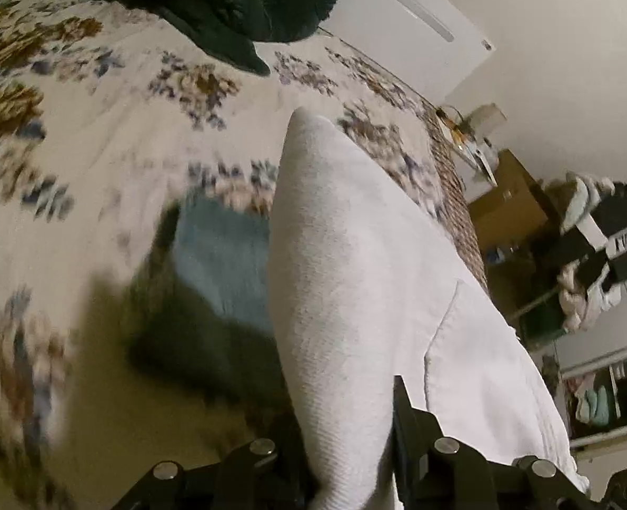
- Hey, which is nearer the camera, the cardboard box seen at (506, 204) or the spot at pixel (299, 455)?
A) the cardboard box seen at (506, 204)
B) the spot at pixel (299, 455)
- B
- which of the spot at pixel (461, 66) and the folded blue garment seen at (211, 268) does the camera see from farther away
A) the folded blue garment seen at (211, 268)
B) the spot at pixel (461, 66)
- B
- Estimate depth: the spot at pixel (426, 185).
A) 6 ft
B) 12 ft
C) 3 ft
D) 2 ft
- C
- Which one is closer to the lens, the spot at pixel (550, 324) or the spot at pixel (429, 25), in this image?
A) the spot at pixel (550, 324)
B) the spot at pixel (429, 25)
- B
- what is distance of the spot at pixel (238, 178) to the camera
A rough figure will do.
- 2 ft.
